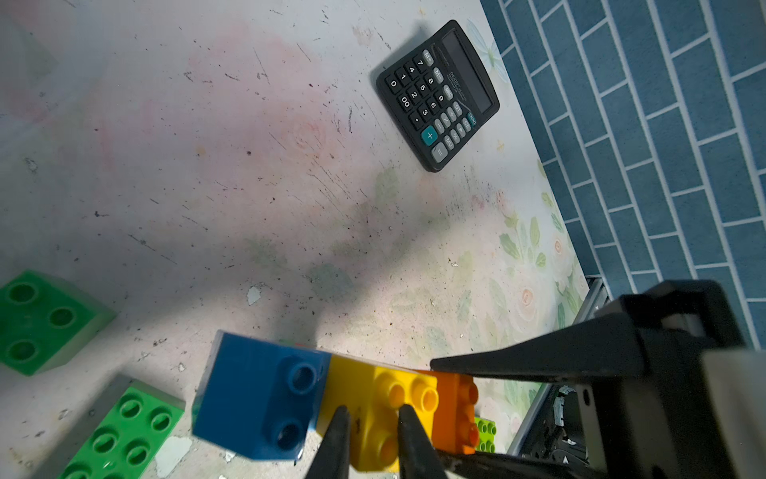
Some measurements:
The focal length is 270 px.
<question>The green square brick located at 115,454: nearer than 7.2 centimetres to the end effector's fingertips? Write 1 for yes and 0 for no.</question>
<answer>0</answer>
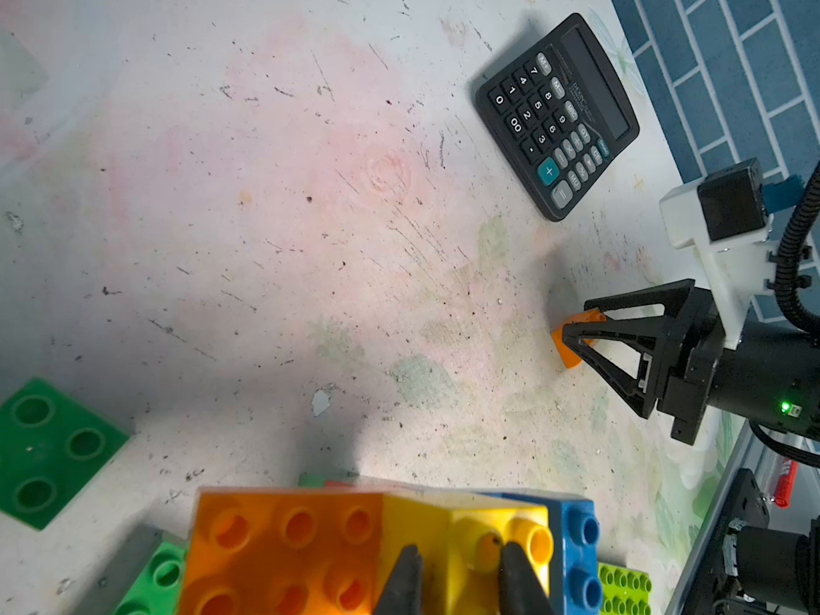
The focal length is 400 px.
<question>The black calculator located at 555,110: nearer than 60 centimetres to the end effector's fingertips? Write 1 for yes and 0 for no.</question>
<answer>1</answer>
